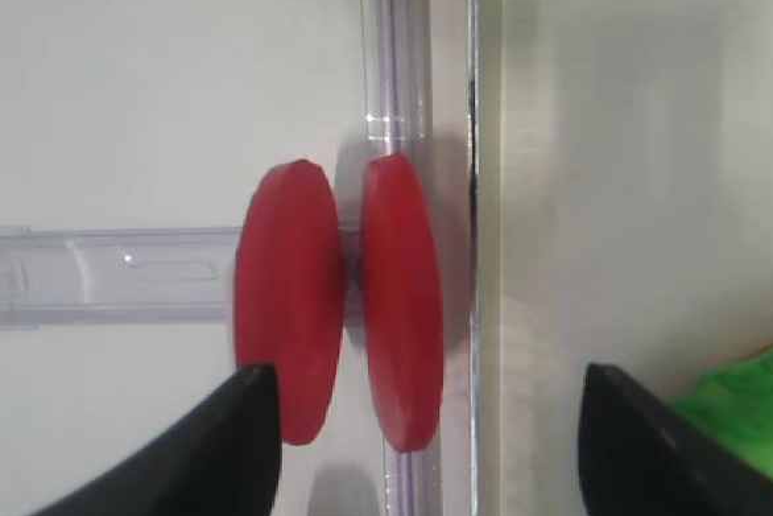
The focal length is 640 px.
Query: Robot, how far are your fingertips from the slices?
Result: 3.5 centimetres
